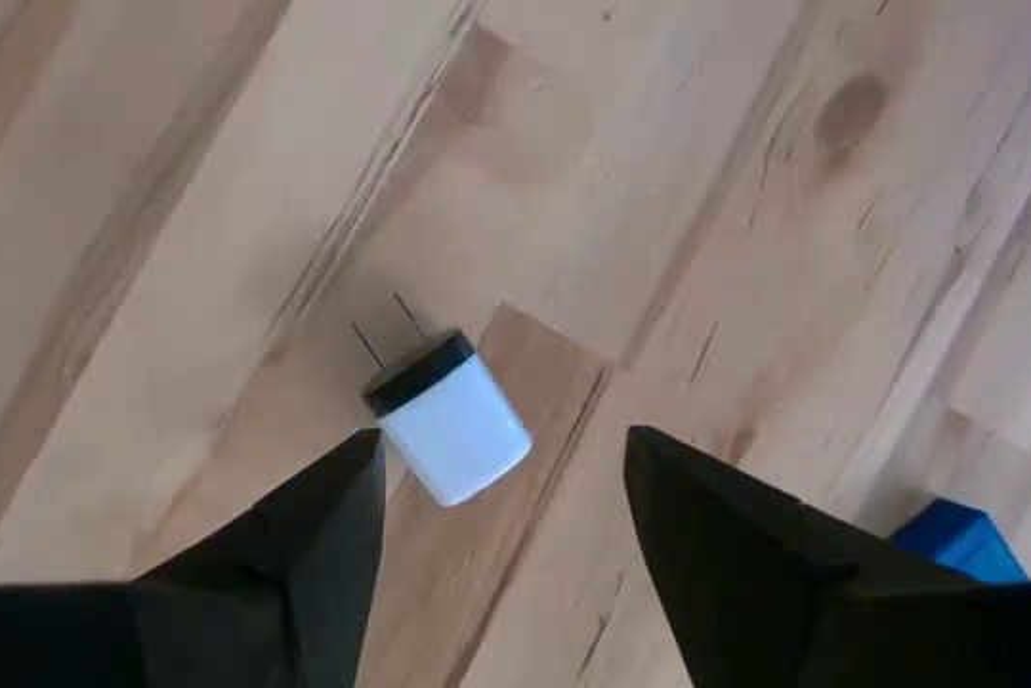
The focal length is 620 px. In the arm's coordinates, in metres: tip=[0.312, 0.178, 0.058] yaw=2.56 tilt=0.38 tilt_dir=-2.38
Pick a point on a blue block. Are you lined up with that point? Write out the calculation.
Blue block: at (949, 534)
Going straight down, the gripper lands at: (489, 422)
Offset right in the picture ≈ 0.140 m
Offset up in the picture ≈ -0.037 m
Picture right, in the arm's axes = (cos(yaw), sin(yaw)) = (cos(2.56), sin(2.56)) = (-0.836, 0.549)
Picture up, in the arm's axes = (-sin(yaw), cos(yaw)) = (-0.549, -0.836)
Move = offset right × picture right + offset up × picture up = 0.140 × (-0.836, 0.549) + (-0.037) × (-0.549, -0.836) = (-0.097, 0.108) m
Goal = tip + move = (0.312, 0.178) + (-0.097, 0.108) = (0.215, 0.286) m
Distance to move = √((-0.097)² + 0.108²) = 0.145 m
Lined up (within 0.02 m)? 0.145 ≥ 0.02, so no
